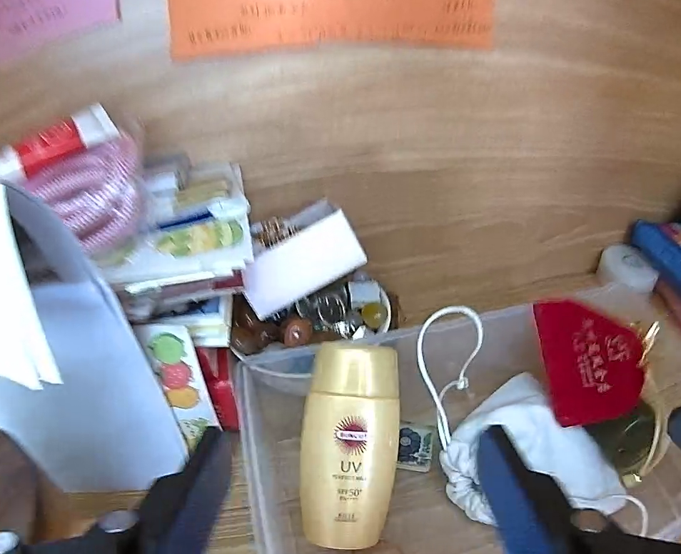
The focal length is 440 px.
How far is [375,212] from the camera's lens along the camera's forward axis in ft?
1.051

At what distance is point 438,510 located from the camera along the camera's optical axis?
0.218 m

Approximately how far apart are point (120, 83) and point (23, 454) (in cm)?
21.2

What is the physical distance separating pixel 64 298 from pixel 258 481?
111 millimetres

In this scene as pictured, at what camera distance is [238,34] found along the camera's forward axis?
0.231 meters

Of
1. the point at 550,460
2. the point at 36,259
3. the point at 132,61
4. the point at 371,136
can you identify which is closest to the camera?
the point at 36,259

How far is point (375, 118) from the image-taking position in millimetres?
281

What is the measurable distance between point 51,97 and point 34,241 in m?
0.152

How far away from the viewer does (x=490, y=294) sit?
1.264 ft

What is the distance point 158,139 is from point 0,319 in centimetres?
18.0

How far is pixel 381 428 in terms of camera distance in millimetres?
201

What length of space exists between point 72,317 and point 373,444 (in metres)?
0.151

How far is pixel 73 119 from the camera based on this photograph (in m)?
0.194

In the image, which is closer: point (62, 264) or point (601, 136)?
point (62, 264)

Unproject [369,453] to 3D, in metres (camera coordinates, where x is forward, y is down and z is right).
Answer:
(0.199, 0.084, 0.014)

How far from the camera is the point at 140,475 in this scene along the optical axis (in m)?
0.228

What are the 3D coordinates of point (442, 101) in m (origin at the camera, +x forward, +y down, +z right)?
(0.284, -0.123, 0.069)

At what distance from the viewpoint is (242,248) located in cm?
20.2

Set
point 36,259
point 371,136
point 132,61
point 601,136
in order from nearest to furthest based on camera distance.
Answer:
1. point 36,259
2. point 132,61
3. point 371,136
4. point 601,136

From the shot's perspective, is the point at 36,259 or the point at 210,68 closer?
the point at 36,259

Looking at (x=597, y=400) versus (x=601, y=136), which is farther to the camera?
(x=601, y=136)

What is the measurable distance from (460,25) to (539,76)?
7.7 cm

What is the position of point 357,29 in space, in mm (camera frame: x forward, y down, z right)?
(244, -155, 9)
